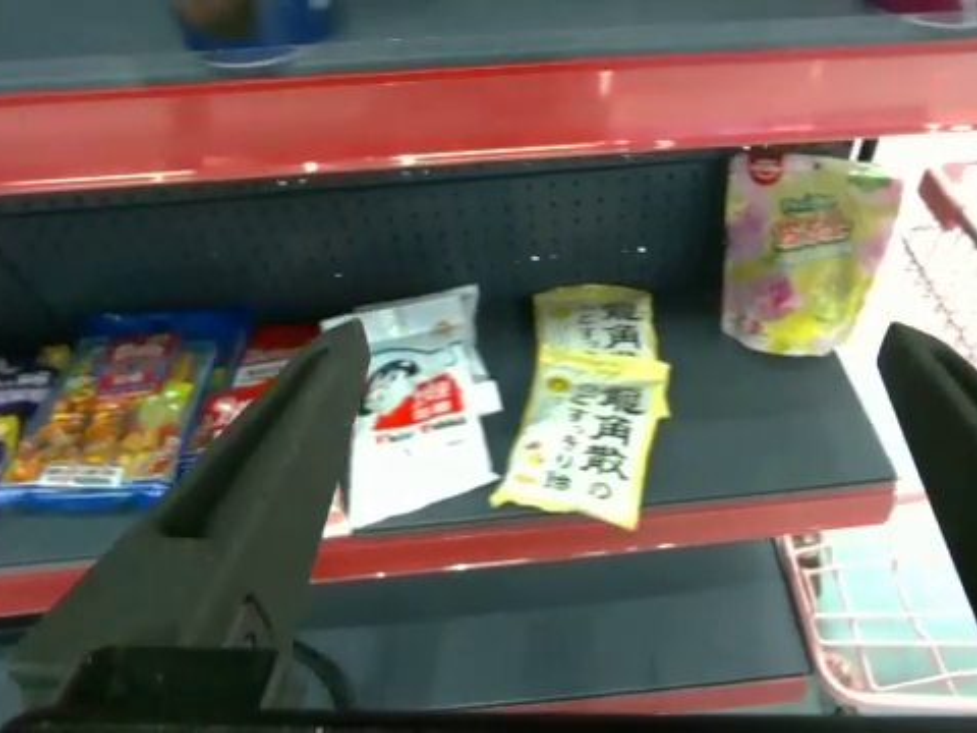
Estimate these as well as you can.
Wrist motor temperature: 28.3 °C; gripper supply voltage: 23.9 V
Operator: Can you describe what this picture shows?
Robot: A gripper's dark jaws reach toward a store-style shelf holding colourful bags and pouches, including yellow ones with Japanese writing, white ones and a pink and yellow one.
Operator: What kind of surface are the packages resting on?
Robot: They are on a dark shelf with a red front edge.
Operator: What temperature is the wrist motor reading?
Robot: 28.3 °C
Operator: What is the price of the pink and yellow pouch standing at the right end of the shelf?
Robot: Can't tell from the photo.
Operator: 40 centimeters wide hole, the object located at x=807, y=245 pass or not
Answer yes or no.
Robot: yes
